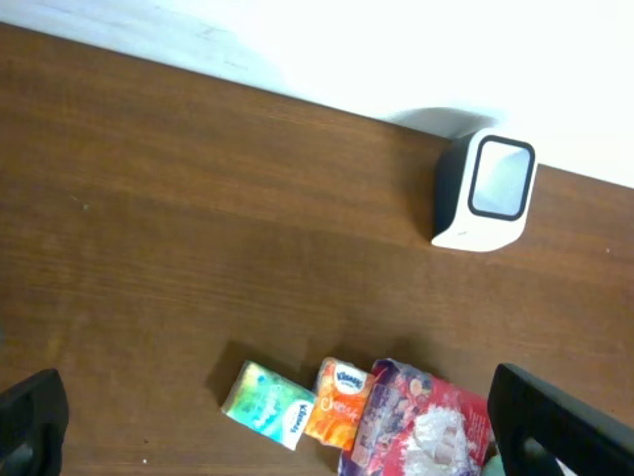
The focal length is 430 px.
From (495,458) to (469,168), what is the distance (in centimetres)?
28.9

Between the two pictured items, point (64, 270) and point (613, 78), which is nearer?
point (64, 270)

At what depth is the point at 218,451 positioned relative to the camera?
39.7 centimetres

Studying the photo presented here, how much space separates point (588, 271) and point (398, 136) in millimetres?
318

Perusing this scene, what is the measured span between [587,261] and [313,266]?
0.390 meters

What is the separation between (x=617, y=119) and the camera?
0.498 meters

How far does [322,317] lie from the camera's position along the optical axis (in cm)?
45.8

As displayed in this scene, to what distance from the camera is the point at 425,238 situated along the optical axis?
52.2 centimetres

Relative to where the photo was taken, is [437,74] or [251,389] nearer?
[251,389]

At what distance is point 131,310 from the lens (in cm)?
39.4

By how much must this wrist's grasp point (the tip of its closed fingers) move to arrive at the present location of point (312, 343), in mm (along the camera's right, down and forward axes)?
(3, 76, 355)

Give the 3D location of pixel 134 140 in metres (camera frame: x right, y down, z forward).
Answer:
(-0.188, -0.100, 0.426)

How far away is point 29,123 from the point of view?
39.4 cm

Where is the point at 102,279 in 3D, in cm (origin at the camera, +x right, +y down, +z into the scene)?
(-20.4, 4.0, 39.0)

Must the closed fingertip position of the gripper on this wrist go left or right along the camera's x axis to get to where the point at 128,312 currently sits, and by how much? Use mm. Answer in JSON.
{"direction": "left", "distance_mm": 170}

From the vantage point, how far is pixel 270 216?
460mm

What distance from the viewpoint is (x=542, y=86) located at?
0.449m

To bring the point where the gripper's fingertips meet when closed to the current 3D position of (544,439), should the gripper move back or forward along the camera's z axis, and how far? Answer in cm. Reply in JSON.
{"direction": "back", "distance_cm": 1.7}

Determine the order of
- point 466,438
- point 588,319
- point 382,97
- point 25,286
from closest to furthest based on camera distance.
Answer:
point 25,286 → point 466,438 → point 382,97 → point 588,319

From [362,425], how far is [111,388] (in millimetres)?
239

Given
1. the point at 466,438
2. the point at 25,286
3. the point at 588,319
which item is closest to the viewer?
the point at 25,286

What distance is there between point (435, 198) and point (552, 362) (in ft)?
0.819

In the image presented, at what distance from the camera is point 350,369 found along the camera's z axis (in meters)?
0.433

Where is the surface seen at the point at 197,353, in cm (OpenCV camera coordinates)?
(-11.6, 11.2, 40.8)

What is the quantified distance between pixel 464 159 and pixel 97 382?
0.426 m

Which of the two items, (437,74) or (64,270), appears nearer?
(64,270)

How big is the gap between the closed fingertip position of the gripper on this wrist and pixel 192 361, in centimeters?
34.0
